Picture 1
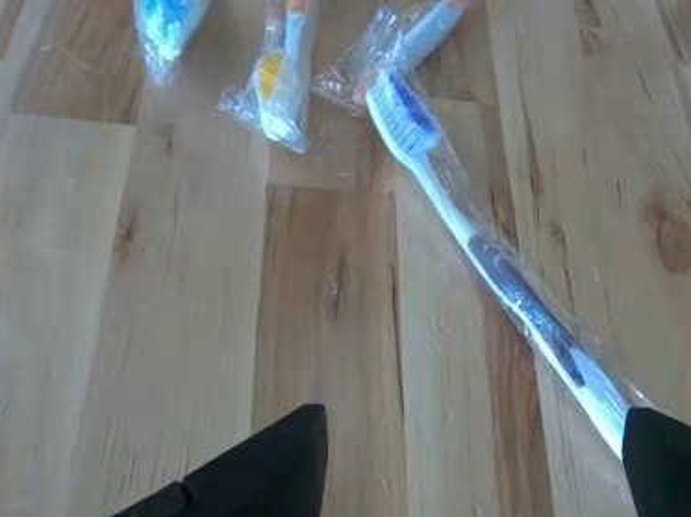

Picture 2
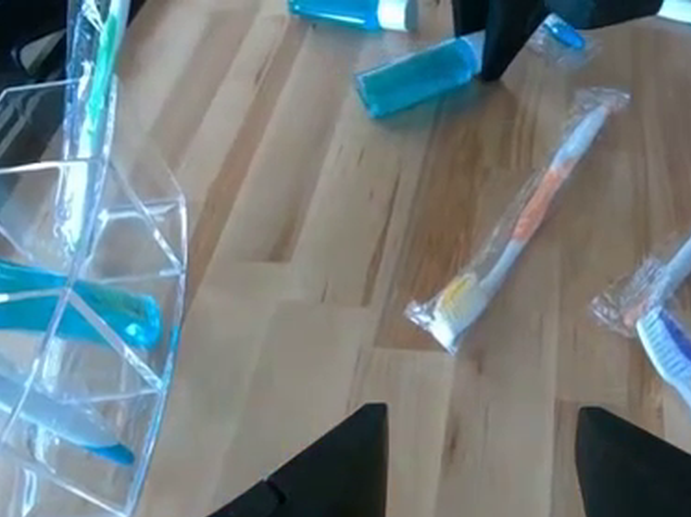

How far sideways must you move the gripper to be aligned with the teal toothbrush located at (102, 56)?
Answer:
Left 150 millimeters
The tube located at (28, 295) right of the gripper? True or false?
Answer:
False
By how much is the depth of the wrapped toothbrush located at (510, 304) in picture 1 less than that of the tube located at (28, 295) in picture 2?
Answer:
33 millimeters
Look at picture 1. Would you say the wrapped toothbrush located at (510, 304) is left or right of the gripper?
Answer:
Right
